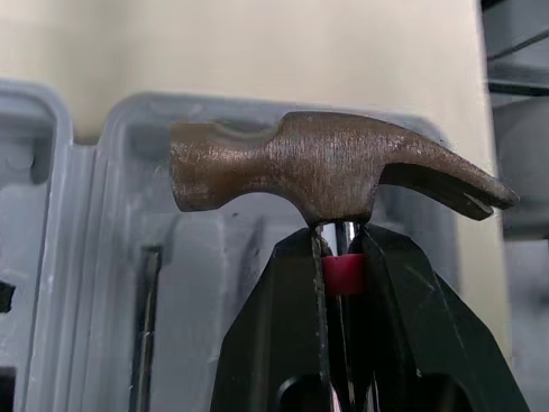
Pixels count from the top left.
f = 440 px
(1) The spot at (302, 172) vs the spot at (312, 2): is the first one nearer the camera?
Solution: Yes
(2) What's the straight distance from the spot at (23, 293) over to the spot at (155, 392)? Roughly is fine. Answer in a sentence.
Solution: The distance is about 5 centimeters.
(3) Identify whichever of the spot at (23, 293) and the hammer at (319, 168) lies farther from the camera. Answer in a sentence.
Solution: The spot at (23, 293) is the more distant one.
